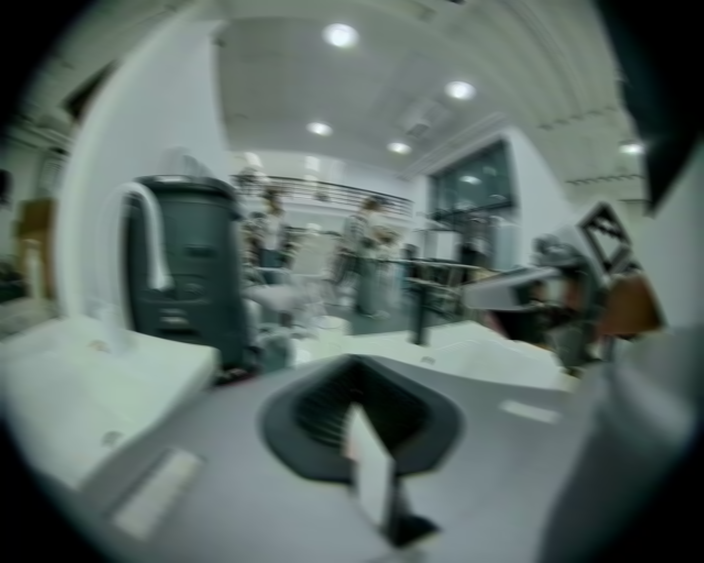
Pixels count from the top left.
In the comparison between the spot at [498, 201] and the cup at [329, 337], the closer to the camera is the cup at [329, 337].
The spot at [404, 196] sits 652 centimeters from the camera.
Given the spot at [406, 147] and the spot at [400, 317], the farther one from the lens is the spot at [406, 147].
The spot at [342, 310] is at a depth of 231 centimeters.
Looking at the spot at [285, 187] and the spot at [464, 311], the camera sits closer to the spot at [464, 311].
